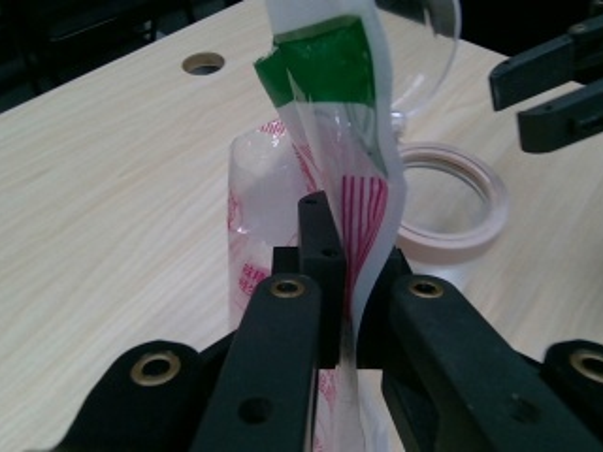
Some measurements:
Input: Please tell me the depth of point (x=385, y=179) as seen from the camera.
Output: Approximately 0.078 m.
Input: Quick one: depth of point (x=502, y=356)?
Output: 0.059 m, roughly.
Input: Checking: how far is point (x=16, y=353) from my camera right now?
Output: Somewhere near 0.264 m.
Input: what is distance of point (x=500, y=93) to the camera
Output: Depth: 0.211 m.
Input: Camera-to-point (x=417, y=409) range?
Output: Roughly 0.070 m.
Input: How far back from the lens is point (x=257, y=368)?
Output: I'd estimate 0.058 m.
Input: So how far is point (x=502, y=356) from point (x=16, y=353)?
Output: They're about 0.303 m apart.
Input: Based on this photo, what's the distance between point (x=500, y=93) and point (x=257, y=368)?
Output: Roughly 0.209 m in a straight line.
